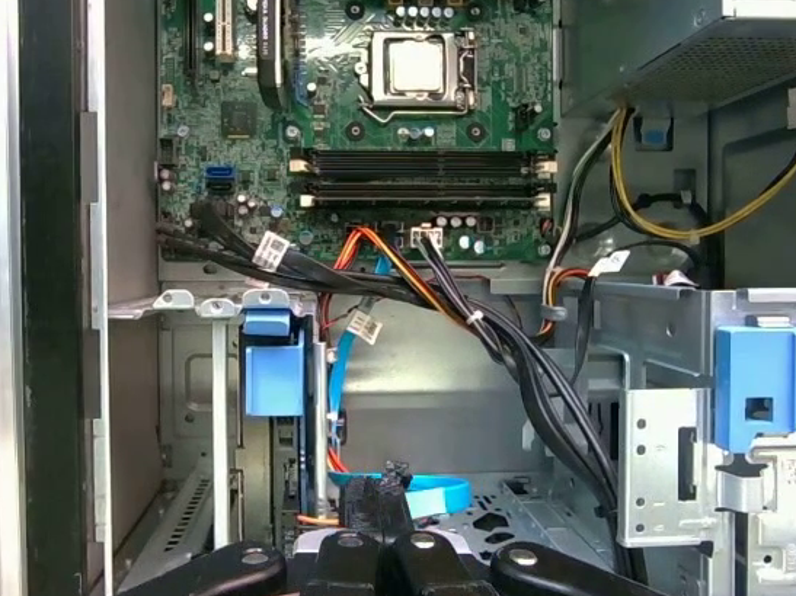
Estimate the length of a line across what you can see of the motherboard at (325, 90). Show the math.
Real span ≈ 24.3 cm
Opposite edges: (160, 90), (552, 90)
Span in pixels = 552 − 160 = 392 px
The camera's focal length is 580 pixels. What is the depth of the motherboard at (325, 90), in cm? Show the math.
Depth = focal length × real span ÷ span in pixels = 580 × 24.3 ÷ 392 = 36.0 cm
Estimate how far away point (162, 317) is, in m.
0.366
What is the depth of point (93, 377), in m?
0.201
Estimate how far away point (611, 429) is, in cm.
37.0
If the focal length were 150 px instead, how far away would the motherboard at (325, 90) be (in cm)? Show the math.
Depth = focal length × real span ÷ span in pixels = 150 × 24.3 ÷ 392 = 9.3 cm
